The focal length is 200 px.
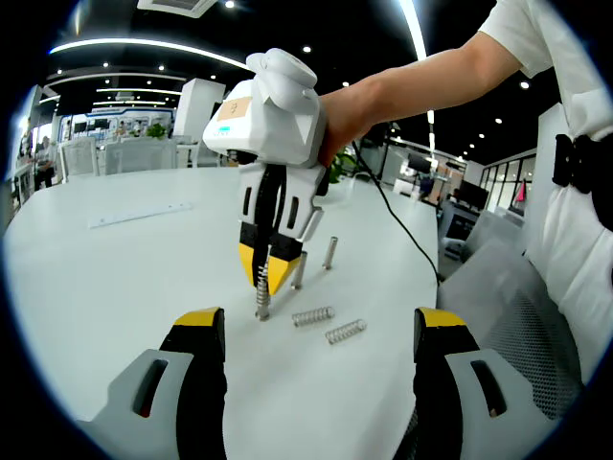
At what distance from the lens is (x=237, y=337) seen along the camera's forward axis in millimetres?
177

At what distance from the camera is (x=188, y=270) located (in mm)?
248

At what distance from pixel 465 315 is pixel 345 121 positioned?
12.43 inches

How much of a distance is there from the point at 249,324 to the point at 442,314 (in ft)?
0.631

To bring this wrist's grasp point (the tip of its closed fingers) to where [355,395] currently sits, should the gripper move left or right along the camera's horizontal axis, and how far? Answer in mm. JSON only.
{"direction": "right", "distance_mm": 35}

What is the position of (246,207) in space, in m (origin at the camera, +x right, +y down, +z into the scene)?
(-0.064, -0.015, 0.182)

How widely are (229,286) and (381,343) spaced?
0.211 metres

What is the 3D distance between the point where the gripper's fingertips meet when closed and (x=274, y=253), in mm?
76

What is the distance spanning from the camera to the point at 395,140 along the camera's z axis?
18.559ft

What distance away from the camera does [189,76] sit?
3.756m

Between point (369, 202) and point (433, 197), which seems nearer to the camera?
point (369, 202)

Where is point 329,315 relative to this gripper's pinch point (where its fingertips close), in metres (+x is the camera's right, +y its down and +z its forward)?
(0.014, 0.057, 0.121)

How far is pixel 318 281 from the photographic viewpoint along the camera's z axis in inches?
12.11

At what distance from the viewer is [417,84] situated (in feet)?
0.479

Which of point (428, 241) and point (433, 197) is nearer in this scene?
point (428, 241)

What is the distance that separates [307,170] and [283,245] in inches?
2.55

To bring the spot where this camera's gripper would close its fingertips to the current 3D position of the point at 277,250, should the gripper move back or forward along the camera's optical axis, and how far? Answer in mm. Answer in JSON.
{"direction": "forward", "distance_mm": 55}

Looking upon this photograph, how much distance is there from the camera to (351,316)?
247 mm

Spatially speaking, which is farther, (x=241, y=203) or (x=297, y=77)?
(x=241, y=203)

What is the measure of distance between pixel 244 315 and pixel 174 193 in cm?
51.9

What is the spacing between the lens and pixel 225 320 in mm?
194

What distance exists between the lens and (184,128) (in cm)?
417.0

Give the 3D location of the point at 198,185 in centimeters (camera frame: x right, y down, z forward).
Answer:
(-42.9, -14.2, 65.2)

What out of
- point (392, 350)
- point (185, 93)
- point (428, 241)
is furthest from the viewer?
point (185, 93)

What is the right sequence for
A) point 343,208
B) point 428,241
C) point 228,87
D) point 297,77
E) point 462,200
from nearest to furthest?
point 297,77 → point 428,241 → point 343,208 → point 462,200 → point 228,87

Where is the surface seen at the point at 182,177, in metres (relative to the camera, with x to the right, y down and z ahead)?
(-0.557, -0.194, 0.706)

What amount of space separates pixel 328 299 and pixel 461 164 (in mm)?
6955
